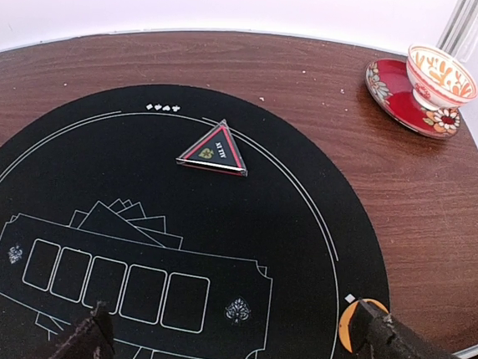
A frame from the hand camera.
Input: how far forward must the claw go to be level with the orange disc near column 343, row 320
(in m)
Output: 0.069
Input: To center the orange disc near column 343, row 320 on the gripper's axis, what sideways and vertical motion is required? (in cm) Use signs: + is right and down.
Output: 9.0, 10.1
